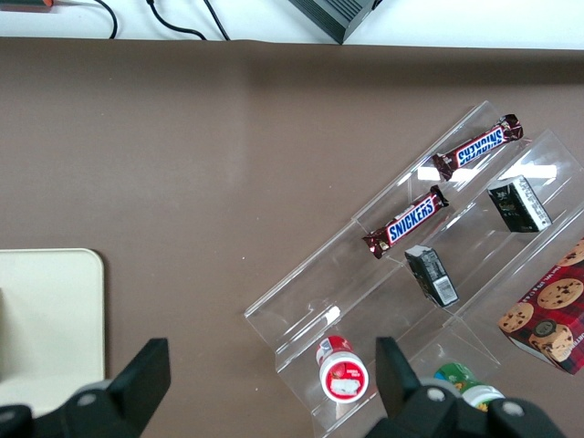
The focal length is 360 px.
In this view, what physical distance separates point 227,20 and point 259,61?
8.5cm

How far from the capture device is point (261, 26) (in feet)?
1.993

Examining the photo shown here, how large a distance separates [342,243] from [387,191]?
115 mm

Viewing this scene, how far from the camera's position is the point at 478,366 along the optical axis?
54.1 centimetres

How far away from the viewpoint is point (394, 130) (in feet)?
2.015

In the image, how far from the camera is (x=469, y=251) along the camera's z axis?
0.598m

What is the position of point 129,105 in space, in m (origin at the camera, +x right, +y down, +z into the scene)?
(-0.276, -0.182, 0.596)

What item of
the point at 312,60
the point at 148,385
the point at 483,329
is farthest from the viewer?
the point at 312,60

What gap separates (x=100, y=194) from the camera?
1.942ft

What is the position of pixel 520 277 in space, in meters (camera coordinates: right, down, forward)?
(0.353, 0.098, 0.577)

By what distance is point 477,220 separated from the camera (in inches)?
23.41

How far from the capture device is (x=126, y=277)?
0.593 metres

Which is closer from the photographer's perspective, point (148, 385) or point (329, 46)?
point (148, 385)

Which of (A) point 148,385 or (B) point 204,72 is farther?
(B) point 204,72

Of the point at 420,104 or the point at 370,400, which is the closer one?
the point at 370,400

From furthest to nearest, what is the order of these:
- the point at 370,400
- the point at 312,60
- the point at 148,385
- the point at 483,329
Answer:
1. the point at 312,60
2. the point at 483,329
3. the point at 370,400
4. the point at 148,385

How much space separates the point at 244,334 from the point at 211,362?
7.1 cm

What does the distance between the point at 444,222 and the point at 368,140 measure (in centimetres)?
18.2

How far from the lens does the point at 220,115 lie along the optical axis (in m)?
0.602

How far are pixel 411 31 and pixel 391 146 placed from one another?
203mm

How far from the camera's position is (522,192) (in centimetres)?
44.0

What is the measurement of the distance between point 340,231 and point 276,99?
0.246m

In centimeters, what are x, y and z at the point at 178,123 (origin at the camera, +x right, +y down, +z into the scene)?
(-19.7, -15.3, 59.9)
